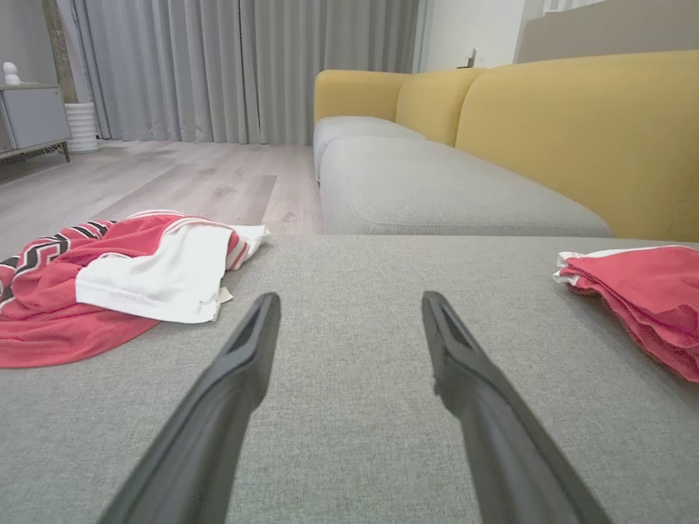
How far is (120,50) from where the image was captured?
3.20 metres

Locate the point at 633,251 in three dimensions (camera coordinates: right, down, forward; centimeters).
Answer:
(25.8, -1.0, 31.5)

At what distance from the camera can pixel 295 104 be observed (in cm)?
355.0

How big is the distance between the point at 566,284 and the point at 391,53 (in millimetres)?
3724

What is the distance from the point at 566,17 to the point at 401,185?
4.061 ft

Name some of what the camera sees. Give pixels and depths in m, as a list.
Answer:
- yellow backrest (613,132): 0.784 m

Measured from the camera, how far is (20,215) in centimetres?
152.8

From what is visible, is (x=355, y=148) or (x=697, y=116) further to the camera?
(x=355, y=148)

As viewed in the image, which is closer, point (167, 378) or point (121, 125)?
point (167, 378)

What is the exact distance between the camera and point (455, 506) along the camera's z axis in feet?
0.54

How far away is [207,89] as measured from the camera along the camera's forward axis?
3412 mm

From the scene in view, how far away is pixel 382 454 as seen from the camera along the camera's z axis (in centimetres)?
18.5

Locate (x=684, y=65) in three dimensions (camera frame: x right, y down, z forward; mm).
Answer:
(640, -377, 657)

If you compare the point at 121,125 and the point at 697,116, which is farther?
the point at 121,125

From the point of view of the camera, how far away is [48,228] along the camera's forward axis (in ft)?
4.65

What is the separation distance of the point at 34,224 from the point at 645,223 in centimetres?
205.6

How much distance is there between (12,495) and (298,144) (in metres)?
3.81

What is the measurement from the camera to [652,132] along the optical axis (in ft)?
2.27
